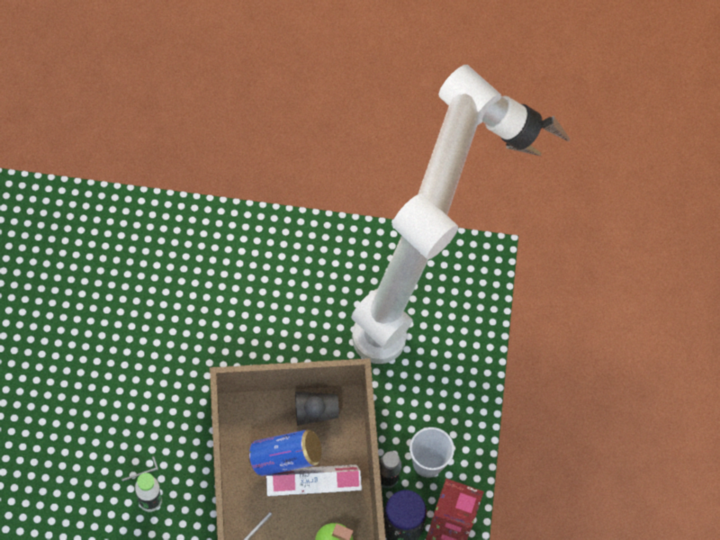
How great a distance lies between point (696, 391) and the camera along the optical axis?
13.769ft

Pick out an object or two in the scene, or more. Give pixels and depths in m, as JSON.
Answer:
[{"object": "box", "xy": [454, 512], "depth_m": 3.149}, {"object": "bottle", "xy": [390, 470], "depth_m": 3.269}]

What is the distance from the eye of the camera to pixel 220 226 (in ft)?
11.657

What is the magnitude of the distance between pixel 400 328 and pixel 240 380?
0.316 meters

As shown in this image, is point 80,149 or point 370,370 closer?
point 370,370

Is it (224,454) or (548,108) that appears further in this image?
(548,108)

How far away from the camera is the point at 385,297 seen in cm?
327.2

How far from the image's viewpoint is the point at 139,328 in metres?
3.460

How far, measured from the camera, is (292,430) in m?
3.390

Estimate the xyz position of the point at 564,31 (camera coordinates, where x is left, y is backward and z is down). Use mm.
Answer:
(-526, -4567, -614)

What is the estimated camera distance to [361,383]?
3.425 metres

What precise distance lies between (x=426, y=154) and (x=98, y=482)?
4.701ft

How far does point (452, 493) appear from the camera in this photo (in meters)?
3.162

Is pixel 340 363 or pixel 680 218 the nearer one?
pixel 340 363

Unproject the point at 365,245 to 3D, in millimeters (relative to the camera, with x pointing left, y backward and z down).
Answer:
(-12, -3551, -49)

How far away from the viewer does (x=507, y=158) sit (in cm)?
441.5

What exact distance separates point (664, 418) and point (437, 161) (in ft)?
4.147

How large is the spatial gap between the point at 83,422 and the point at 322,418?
0.457 meters
